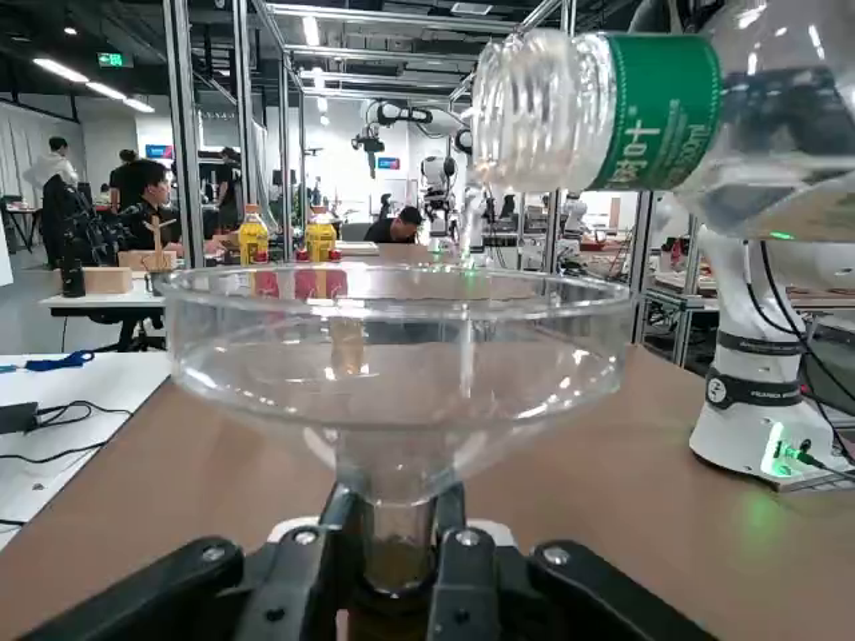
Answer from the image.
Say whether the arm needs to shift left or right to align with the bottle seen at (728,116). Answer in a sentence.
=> Aligning the TCP with the bottle seen at (728,116) requires a shift to the right.
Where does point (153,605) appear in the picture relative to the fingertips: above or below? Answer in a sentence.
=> In the picture, point (153,605) is below the fingertips.
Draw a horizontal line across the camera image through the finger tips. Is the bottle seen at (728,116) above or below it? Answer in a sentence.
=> The bottle seen at (728,116) appears above the finger tips in the camera image.
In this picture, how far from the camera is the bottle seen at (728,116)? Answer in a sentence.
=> The depth of the bottle seen at (728,116) is 209 millimetres.
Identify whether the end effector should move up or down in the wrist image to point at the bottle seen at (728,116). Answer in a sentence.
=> In image space, the end effector points at the bottle seen at (728,116) after moving up.
